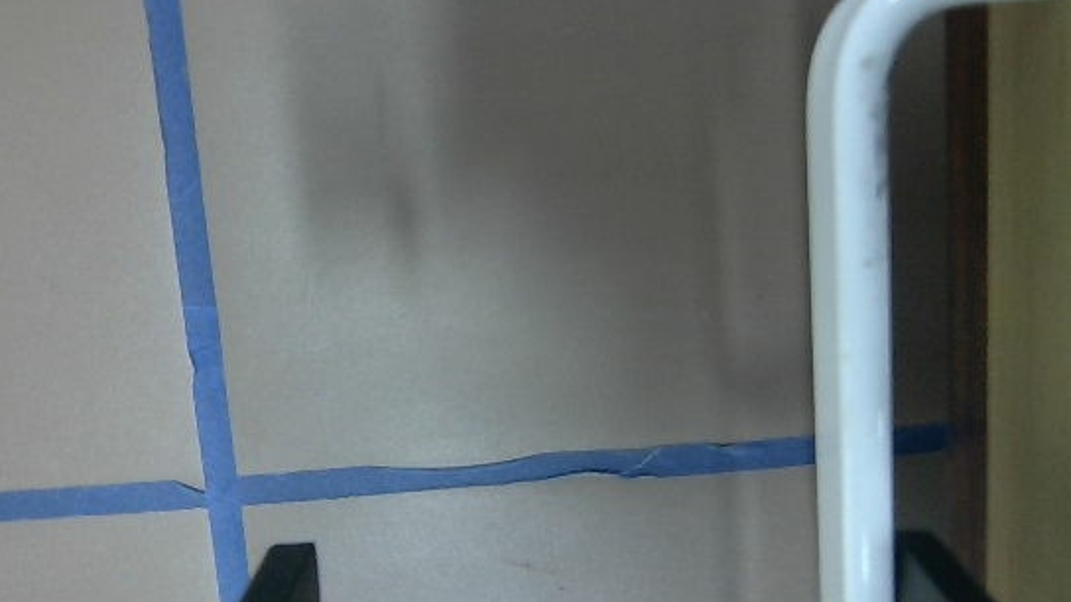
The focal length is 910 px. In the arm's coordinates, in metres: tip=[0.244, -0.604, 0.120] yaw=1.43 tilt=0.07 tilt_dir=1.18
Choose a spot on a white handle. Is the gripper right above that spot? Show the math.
White handle: at (859, 305)
Spot straight below the gripper: (538, 363)
Offset right in the picture ≈ 0.042 m
Offset up in the picture ≈ 0.046 m
Picture right, in the arm's axes = (cos(yaw), sin(yaw)) = (cos(1.43), sin(1.43)) = (0.140, 0.990)
Picture up, in the arm's axes = (-sin(yaw), cos(yaw)) = (-0.990, 0.140)
Move = offset right * picture right + offset up * picture up = 0.042 * (0.140, 0.990) + 0.046 * (-0.990, 0.140) = (-0.040, 0.048) m
New position = tip + move = (0.244, -0.604) + (-0.040, 0.048) = (0.204, -0.556) m
Length of the move = sqrt((-0.040)^2 + 0.048^2) = 0.062 m
Lined up (within 0.02 m)? 0.062 >= 0.02, so no
